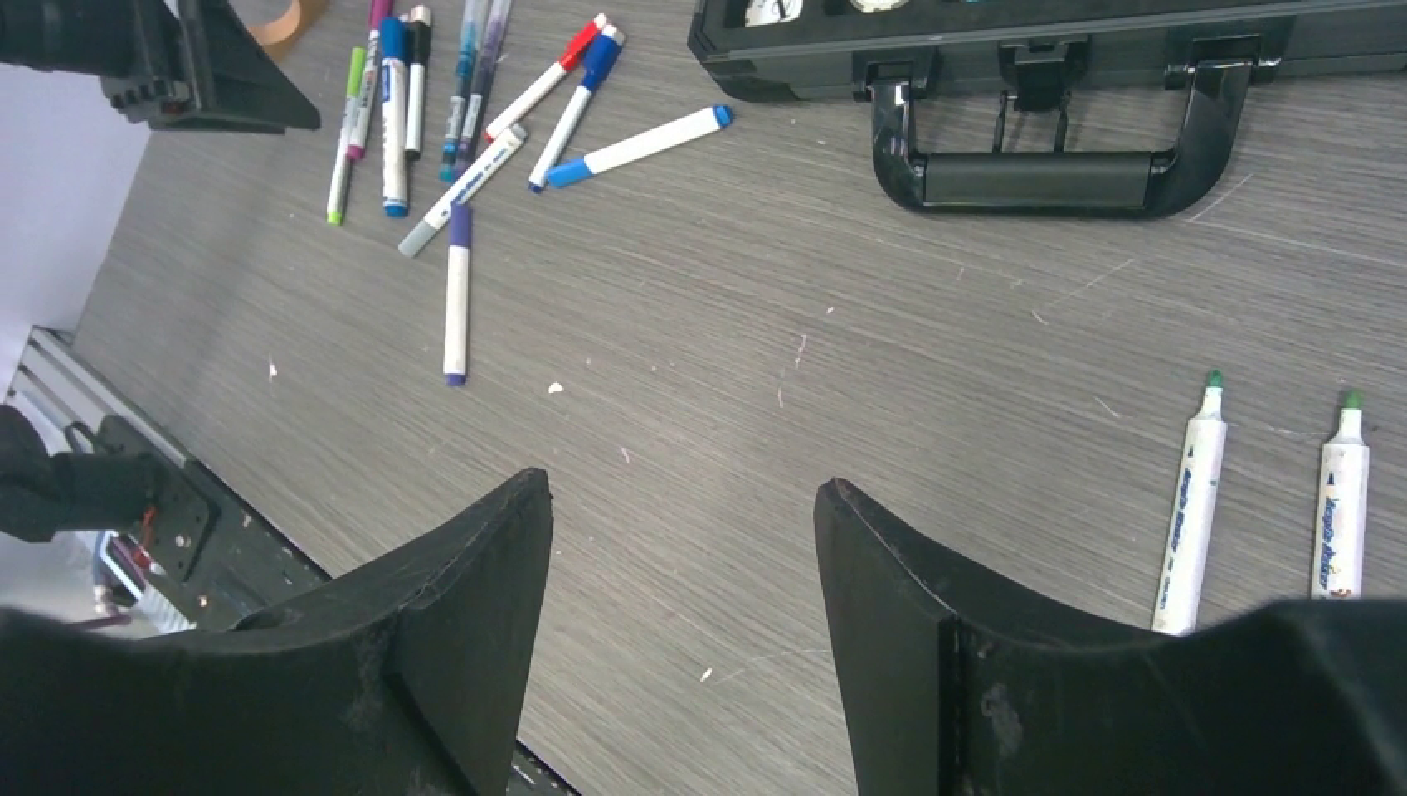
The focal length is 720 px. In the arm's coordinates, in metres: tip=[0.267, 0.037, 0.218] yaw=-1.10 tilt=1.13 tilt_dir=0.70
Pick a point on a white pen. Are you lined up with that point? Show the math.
White pen: pixel (1198, 473)
Where the gripper would land if lowered straight down: (879, 526)
Error right in the picture ≈ 0.126 m
Error up in the picture ≈ 0.018 m
Picture right, in the arm's axes = (cos(yaw), sin(yaw)) = (cos(-1.10), sin(-1.10)) = (0.454, -0.891)
Picture up, in the arm's axes = (-sin(yaw), cos(yaw)) = (0.891, 0.454)
Move = error right × picture right + error up × picture up = 0.126 × (0.454, -0.891) + 0.018 × (0.891, 0.454) = (0.073, -0.104) m
Goal = tip + move = (0.267, 0.037) + (0.073, -0.104) = (0.340, -0.067) m
Length of the move = √(0.073² + (-0.104)²) = 0.127 m
Lined up (within 0.02 m)? 0.127 ≥ 0.02, so no
